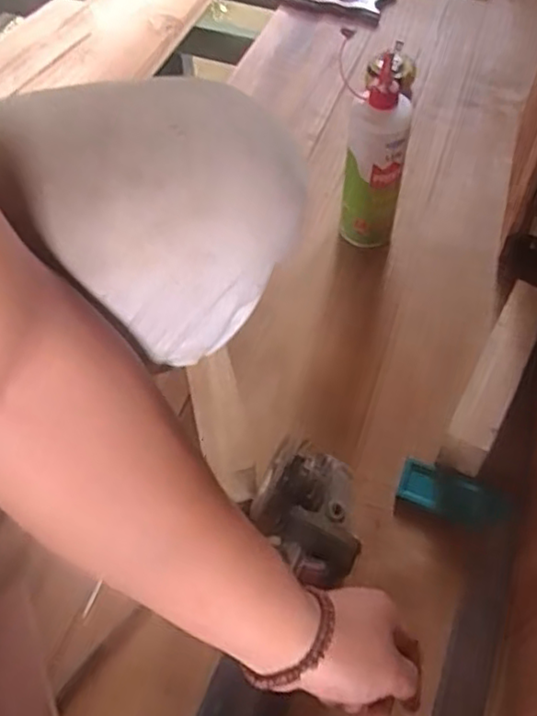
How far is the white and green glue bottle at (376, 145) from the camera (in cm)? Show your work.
Edges: (379, 56), (375, 248)
Physical size ≈ 21.1 cm
Apparent size = √((379 − 375)² + (248 − 56)²) = 192 px
Focal length ≈ 650 px
Depth = focal length × physical size ÷ apparent size = 650 × 21.1 ÷ 192 = 71.4 cm
